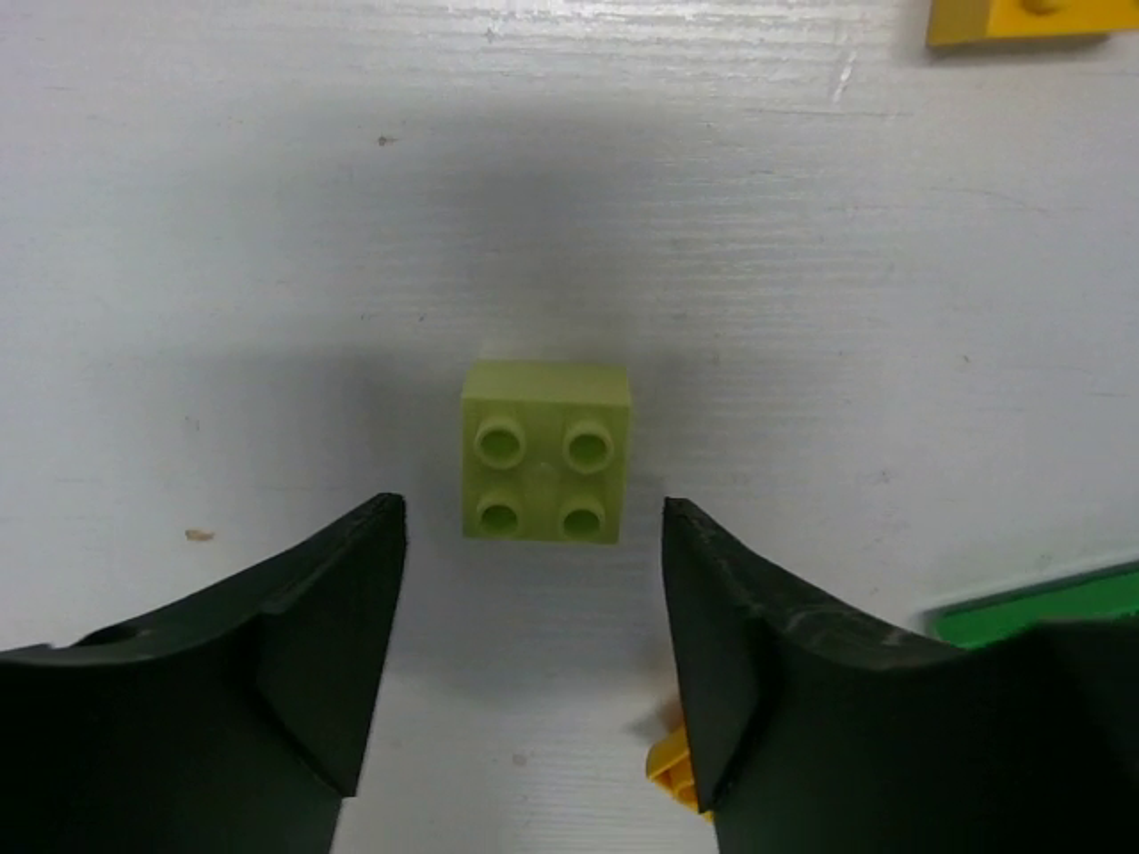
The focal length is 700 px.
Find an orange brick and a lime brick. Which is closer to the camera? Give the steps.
Orange brick: pixel (664, 767), depth ≈ 17.2 cm
Lime brick: pixel (545, 452), depth ≈ 13.0 cm
Depths: 13.0 < 17.2
Closer: lime brick
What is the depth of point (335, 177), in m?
0.13
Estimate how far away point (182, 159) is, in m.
0.13
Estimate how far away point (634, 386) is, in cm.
14.6
